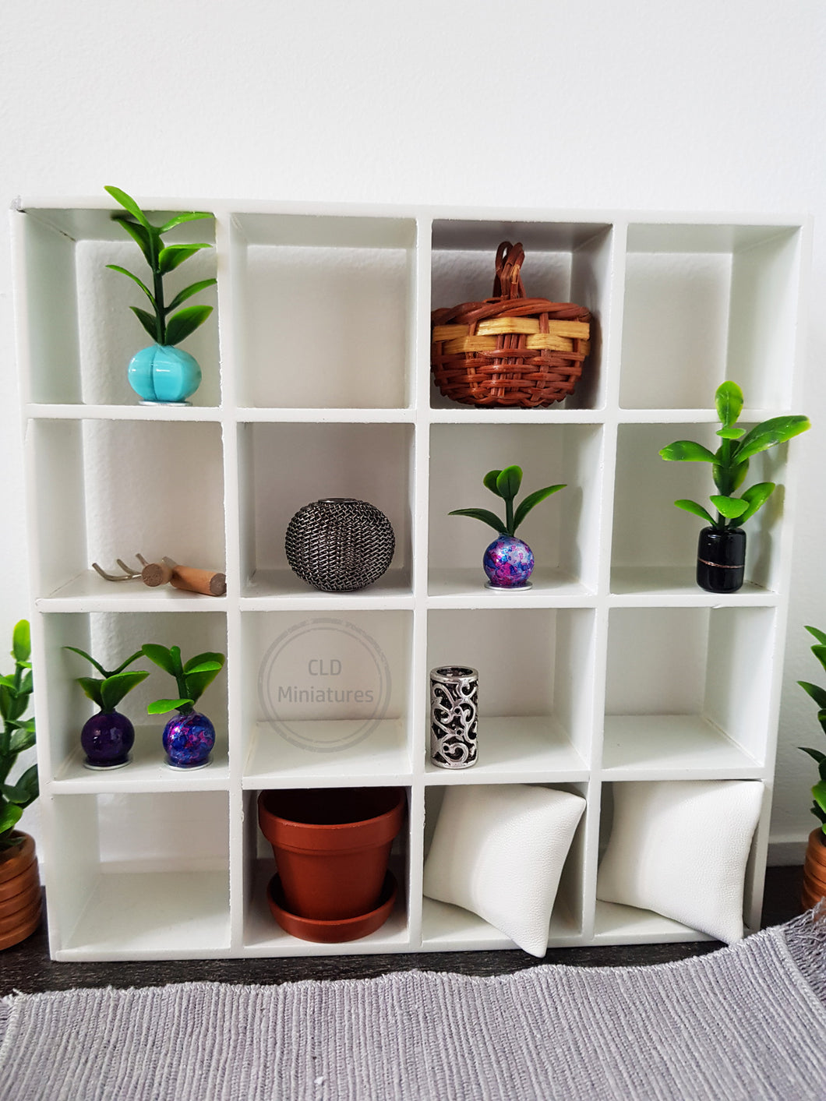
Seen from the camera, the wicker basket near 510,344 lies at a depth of 19.7 centimetres.
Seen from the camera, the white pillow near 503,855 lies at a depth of 20.9 centimetres.
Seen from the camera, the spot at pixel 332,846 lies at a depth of 20.4 centimetres.
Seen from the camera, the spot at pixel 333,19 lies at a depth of 21.6 centimetres.
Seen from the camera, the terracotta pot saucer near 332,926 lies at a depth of 20.8 centimetres.
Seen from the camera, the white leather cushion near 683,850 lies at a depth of 21.1 centimetres.
